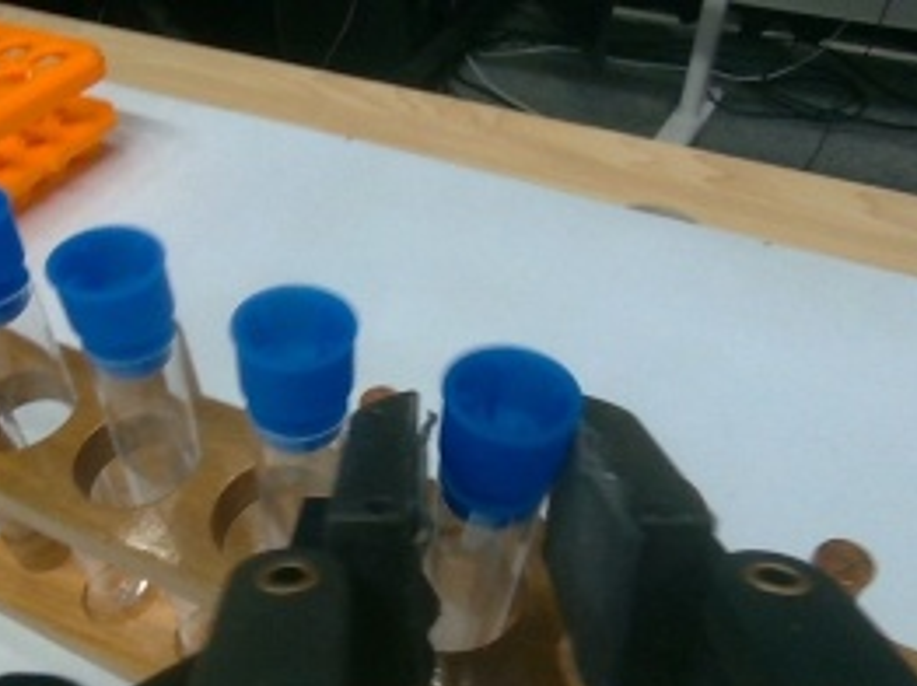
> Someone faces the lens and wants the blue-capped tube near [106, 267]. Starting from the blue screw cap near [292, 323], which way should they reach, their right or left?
Right.
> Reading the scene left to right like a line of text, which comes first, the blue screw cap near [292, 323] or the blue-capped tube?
The blue-capped tube.
